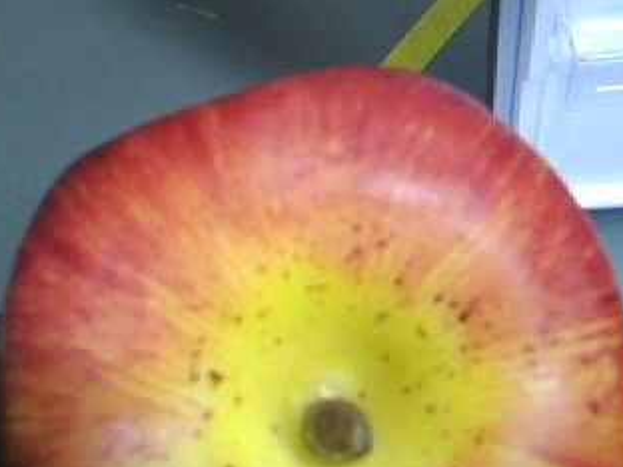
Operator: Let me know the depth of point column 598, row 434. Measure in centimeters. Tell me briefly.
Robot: The distance from the camera to point column 598, row 434 is 9.6 centimeters.
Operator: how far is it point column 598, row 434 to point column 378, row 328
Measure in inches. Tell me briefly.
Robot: The 3D distance between point column 598, row 434 and point column 378, row 328 comes to 0.9 inches.
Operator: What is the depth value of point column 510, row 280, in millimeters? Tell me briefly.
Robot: The camera is separated from point column 510, row 280 by 98 millimeters.
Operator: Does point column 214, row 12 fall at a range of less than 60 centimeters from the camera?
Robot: no
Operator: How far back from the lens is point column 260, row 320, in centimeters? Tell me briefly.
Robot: Looking through the camera, point column 260, row 320 is about 9.5 centimeters away.
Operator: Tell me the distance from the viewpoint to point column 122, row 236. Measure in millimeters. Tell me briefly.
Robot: The estimated depth of point column 122, row 236 from the camera is 96 millimeters.
